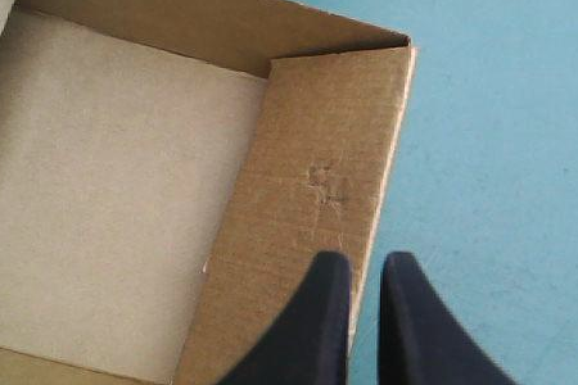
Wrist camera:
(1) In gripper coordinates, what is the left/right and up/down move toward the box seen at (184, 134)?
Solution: Left: 10.2 cm, down: 5.8 cm
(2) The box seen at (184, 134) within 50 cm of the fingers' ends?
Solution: Yes
